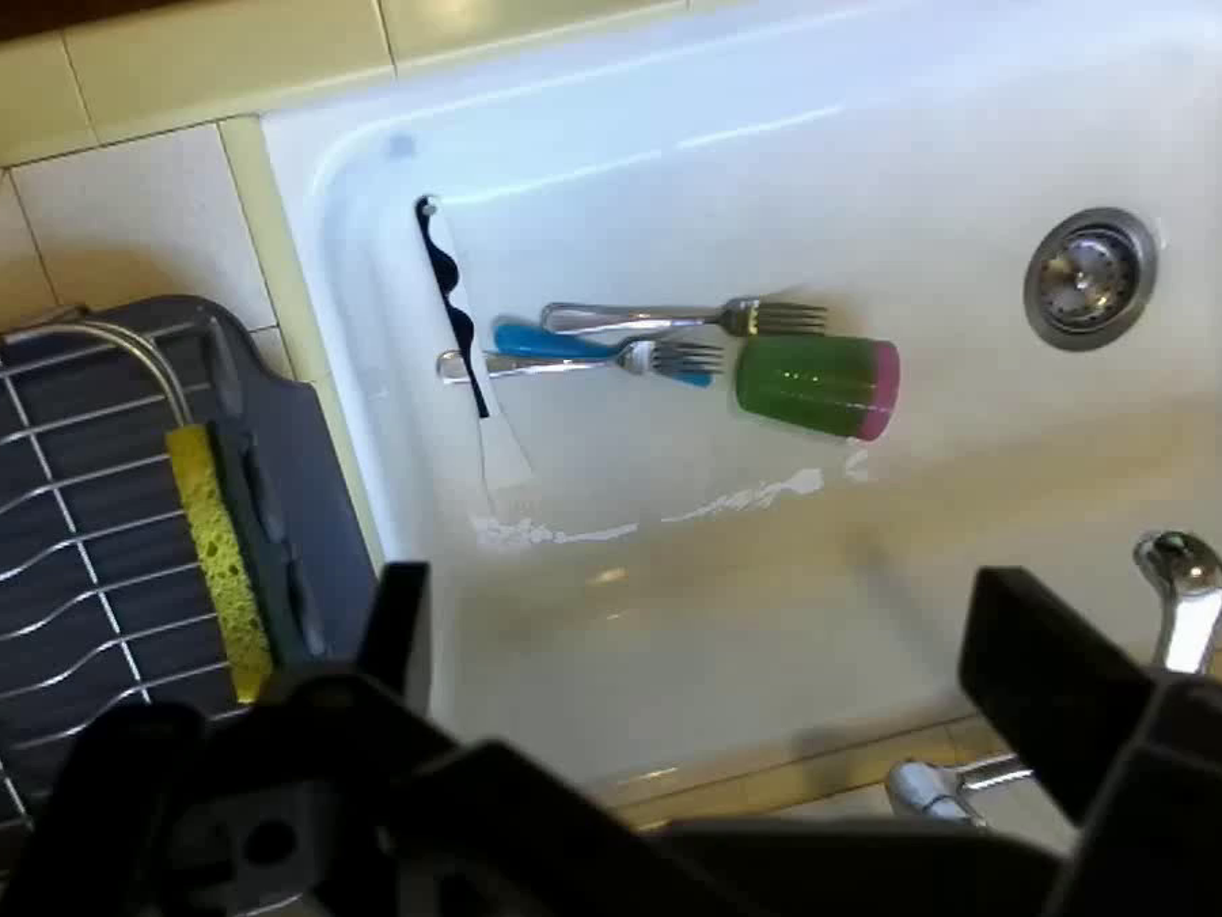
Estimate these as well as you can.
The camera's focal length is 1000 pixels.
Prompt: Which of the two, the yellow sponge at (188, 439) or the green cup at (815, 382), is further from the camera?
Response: The green cup.

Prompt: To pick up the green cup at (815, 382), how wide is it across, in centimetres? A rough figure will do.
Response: 6 cm.

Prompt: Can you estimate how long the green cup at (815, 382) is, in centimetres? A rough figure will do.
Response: 10 cm.

